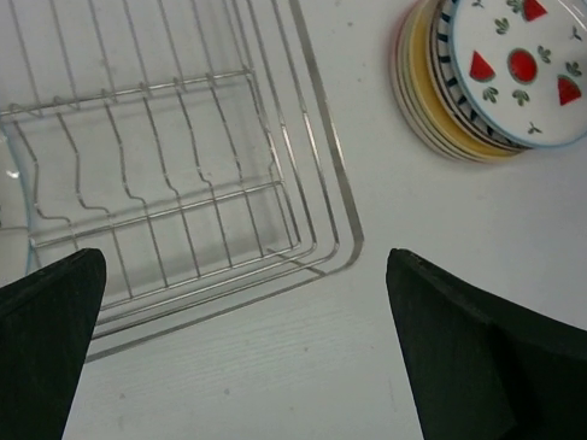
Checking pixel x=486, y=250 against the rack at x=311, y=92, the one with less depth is the rack at x=311, y=92.
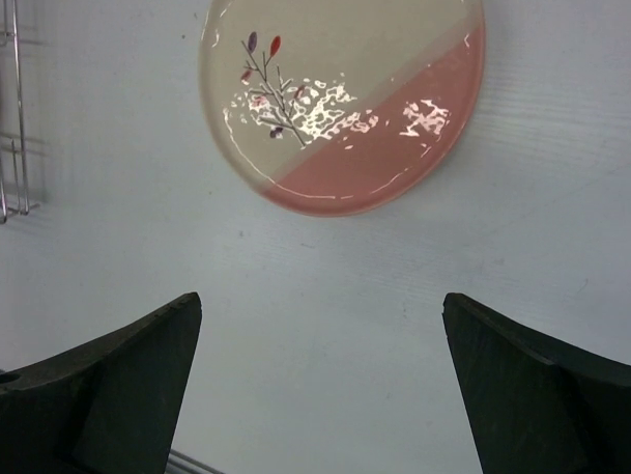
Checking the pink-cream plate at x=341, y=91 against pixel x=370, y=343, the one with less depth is the pink-cream plate at x=341, y=91.
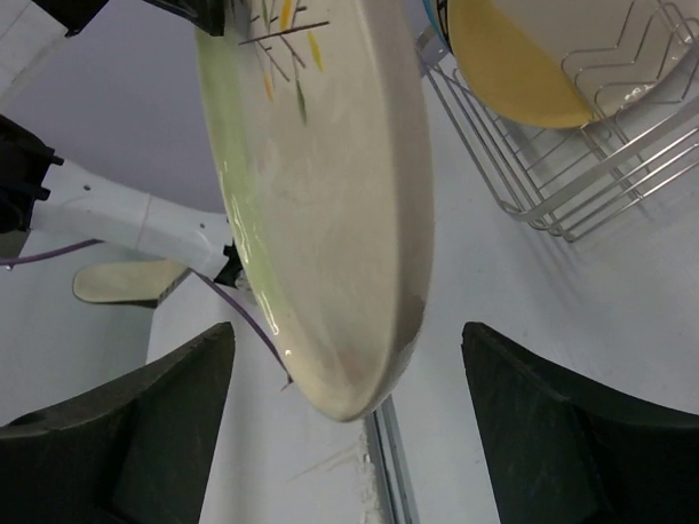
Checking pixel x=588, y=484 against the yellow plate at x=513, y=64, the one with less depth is pixel x=588, y=484.
